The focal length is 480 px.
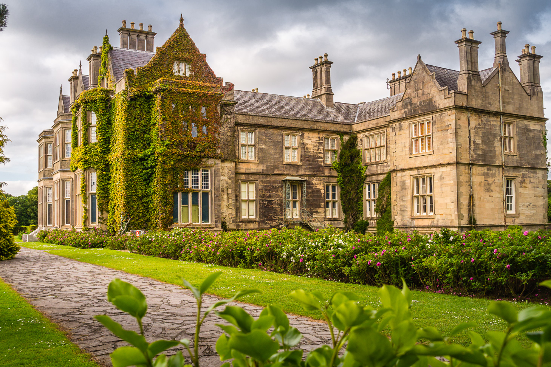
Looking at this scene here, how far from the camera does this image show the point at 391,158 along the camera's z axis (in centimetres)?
2409

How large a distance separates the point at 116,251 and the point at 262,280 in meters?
11.7

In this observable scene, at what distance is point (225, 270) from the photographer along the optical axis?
1230 centimetres

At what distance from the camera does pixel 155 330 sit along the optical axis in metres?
5.80

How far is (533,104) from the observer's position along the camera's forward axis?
77.8ft

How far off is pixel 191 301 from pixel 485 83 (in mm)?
19133

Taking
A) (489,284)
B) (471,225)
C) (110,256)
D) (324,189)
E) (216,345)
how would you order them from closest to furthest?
1. (216,345)
2. (489,284)
3. (110,256)
4. (471,225)
5. (324,189)

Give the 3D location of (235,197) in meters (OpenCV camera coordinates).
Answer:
(-2.12, 0.74, 25.33)

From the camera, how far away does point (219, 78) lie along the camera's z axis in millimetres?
24895

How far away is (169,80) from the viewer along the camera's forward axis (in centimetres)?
2315

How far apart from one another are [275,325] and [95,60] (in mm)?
28464

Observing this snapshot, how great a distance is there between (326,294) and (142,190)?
16.7m

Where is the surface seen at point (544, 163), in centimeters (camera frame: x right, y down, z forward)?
(1339, -102, 2400)

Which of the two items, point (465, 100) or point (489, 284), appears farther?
point (465, 100)

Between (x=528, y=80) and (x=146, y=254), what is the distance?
19.8m

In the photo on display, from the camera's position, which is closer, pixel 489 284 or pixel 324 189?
pixel 489 284

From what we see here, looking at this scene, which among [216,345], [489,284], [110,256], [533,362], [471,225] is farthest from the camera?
[471,225]

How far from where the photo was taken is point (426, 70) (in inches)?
883

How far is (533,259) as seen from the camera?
26.4 ft

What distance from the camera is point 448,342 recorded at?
3.86ft

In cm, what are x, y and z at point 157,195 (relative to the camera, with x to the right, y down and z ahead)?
(-558, 57, 2258)

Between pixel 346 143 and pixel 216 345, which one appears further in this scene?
pixel 346 143

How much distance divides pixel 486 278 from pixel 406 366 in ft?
26.8
